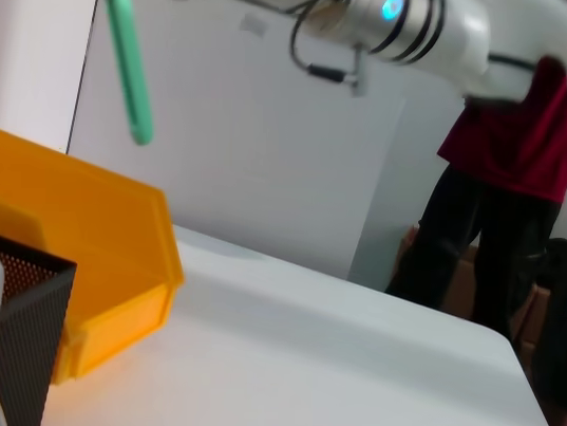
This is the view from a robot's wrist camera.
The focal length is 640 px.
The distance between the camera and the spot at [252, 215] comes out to 83.2 centimetres.
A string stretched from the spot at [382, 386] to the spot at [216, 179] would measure 38.0 centimetres.
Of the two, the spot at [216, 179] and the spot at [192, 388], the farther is the spot at [216, 179].
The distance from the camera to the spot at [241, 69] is 79.6 centimetres.
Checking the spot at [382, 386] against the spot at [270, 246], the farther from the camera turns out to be the spot at [270, 246].
